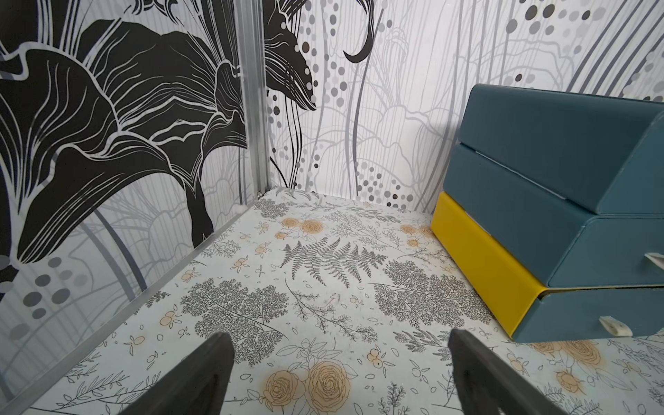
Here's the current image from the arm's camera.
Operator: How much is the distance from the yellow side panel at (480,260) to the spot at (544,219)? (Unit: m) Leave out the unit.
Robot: 0.098
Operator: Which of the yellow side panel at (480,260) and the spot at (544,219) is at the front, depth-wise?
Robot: spot at (544,219)
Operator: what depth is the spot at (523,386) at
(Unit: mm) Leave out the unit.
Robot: 64
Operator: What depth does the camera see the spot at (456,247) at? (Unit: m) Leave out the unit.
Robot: 0.353
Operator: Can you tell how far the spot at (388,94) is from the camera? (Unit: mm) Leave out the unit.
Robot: 419
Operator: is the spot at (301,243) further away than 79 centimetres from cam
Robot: No
